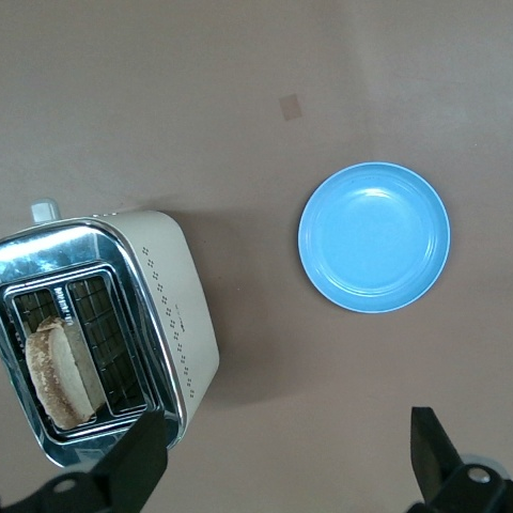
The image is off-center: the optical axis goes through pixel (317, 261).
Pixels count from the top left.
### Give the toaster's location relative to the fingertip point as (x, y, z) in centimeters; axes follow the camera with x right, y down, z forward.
(-17.9, -5.1, 21.9)

